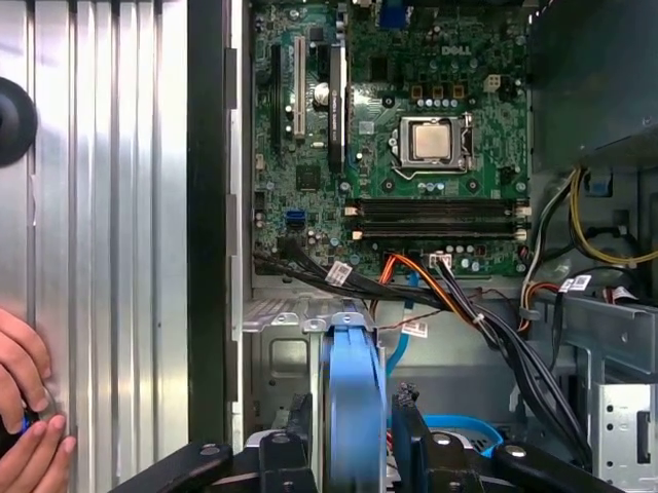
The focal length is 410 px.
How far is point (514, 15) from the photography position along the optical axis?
0.356m

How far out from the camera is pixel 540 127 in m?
0.356

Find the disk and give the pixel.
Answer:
(355, 359)

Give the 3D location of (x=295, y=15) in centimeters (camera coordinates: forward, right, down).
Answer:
(35.9, -2.8, -21.0)

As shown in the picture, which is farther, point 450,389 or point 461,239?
point 450,389

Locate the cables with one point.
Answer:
[483,323]

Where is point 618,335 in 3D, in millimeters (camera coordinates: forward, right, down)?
(249, 179, 51)

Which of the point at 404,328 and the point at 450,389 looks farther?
the point at 450,389

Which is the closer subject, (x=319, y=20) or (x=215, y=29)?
(x=215, y=29)

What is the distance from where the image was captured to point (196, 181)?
0.204 m

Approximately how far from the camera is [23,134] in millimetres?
375

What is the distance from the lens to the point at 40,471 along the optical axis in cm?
35.9

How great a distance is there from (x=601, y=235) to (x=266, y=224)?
0.305m

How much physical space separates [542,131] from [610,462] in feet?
0.850

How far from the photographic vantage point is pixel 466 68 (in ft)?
1.180

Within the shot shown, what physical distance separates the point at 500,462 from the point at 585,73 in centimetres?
30.0

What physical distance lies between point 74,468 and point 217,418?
28.5cm

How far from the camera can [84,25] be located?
37.9cm

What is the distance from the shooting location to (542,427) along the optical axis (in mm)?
343
